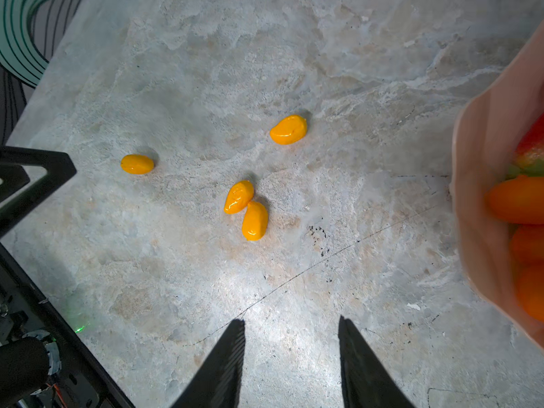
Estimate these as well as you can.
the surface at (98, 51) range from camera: 345 millimeters.
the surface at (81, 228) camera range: 333 millimeters.
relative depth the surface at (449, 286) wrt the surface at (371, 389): 133 millimeters.
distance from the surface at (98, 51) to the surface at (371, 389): 467 millimeters.
